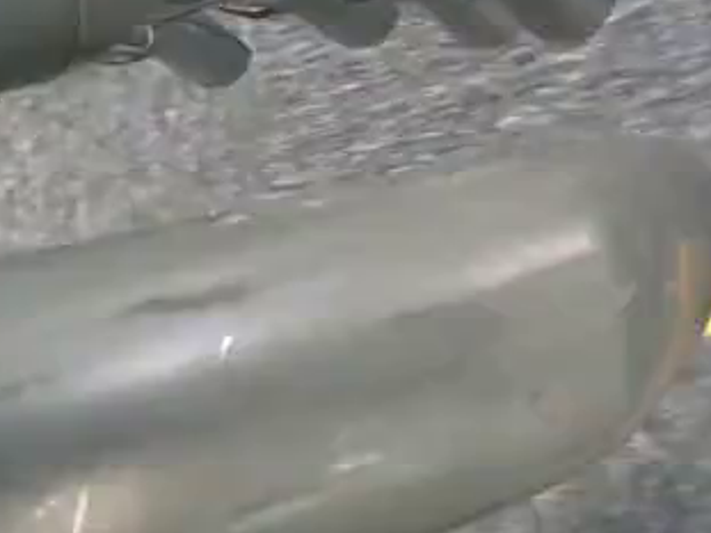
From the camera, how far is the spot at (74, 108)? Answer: Looks like 30 inches.
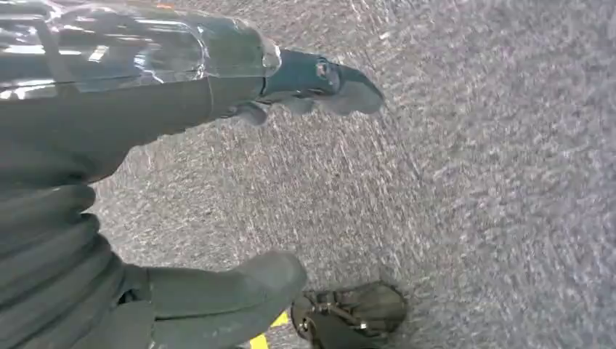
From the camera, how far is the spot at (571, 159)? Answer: Looks like 20 inches.
